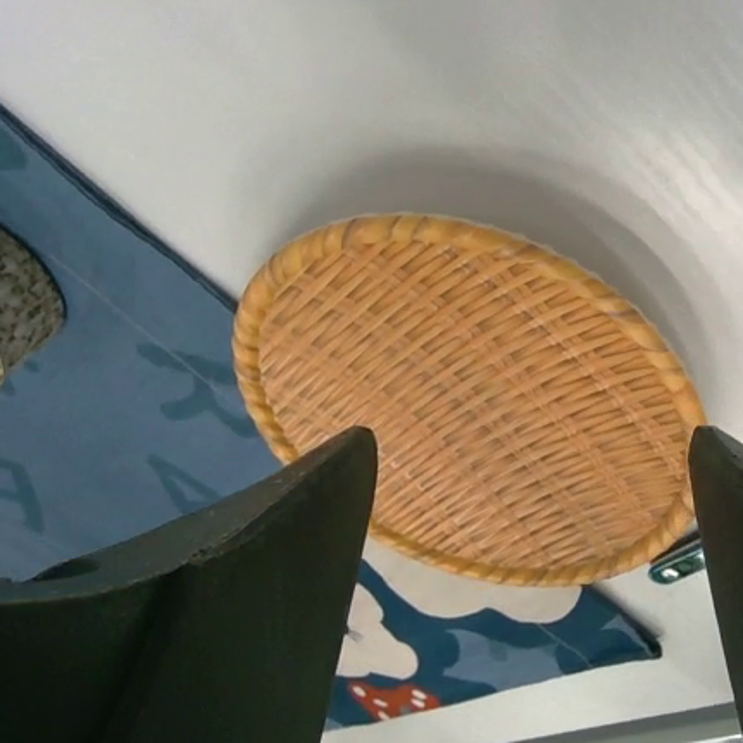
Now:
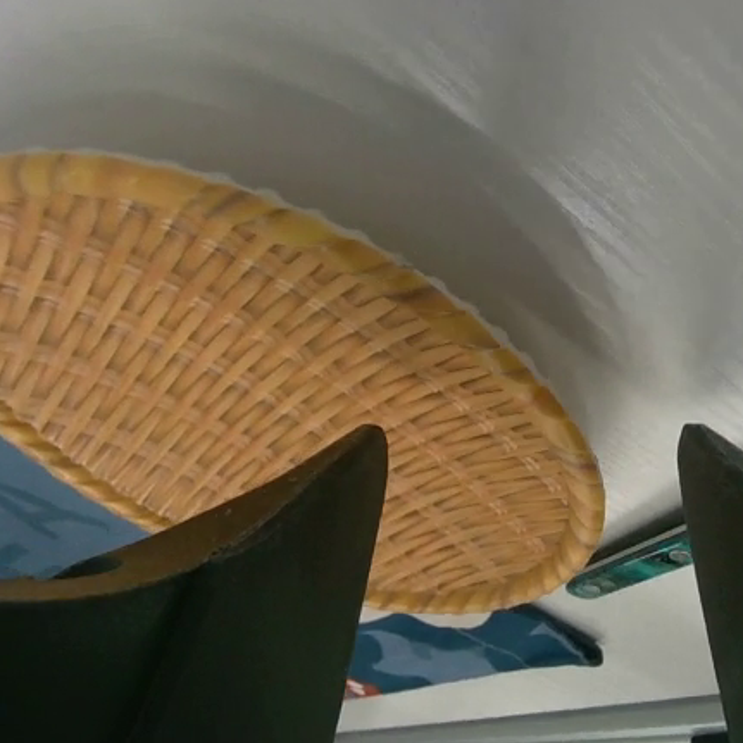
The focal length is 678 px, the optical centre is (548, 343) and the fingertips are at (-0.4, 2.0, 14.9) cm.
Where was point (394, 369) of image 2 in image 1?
[574, 372]
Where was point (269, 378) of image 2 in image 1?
[468, 380]
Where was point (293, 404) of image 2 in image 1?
[478, 402]
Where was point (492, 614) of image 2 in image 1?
[578, 602]
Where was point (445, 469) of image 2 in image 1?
[585, 456]
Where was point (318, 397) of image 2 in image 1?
[501, 396]
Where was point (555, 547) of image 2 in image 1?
[662, 518]
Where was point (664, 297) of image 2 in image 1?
out of view
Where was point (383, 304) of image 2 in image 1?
[595, 321]
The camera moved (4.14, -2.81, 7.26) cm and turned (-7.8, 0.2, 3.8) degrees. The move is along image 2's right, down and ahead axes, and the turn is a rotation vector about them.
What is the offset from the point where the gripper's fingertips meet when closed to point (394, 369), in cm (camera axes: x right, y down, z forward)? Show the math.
In image 1: (574, 372)
Lens distortion: small
Without the rotation = (574, 372) rotated by (7.8, -0.2, -3.8) degrees = (571, 278)
Parallax in x = 571 - 394 = 177 px
Pixels from centre = 571 - 548 = 23 px
Depth = (focal length × move right - pixels from centre × move ahead) / parallax = (678 × 4.14 - 23 × 7.26) / 177 = (2806.92 - 166.98) / 177 = 2639.94 / 177 = 14.9 cm
Right of the camera = (x - centre x) × depth / focal length = (394 - 548) × 14.9 / 678 = -3.4 cm
Down from the camera = (y - centre y) × depth / focal length = (369 - 343) × 14.9 / 678 = 0.6 cm
Offset = (right, down, depth) - fingertips = (-3.4, 0.6, 14.9) - (-0.4, 2.0, 14.9) = (-3.0, -1.4, 0.0) cm
Between the fingers? maybe
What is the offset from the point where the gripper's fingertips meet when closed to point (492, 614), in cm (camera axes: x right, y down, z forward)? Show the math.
In image 1: (578, 602)
Lens distortion: small
Without the rotation = (578, 602) rotated by (7.8, -0.2, -3.8) degrees = (588, 499)
Parallax in y = 499 - 614 = -115 px
Pixels from centre = 499 - 343 = 156 px
Depth = (focal length × move down - pixels from centre × move ahead) / parallax = (678 × (-2.81) - 156 × 7.26) / (-115) = (-1905.18 - 1132.56) / (-115) = -3037.74 / (-115) = 26.4 cm
Right of the camera = (x - centre x) × depth / focal length = (492 - 548) × 26.4 / 678 = -2.2 cm
Down from the camera = (y - centre y) × depth / focal length = (614 - 343) × 26.4 / 678 = 10.6 cm
Offset = (right, down, depth) - fingertips = (-2.2, 10.6, 26.4) - (-0.4, 2.0, 14.9) = (-1.8, 8.6, 11.5) cm
Between the fingers? no
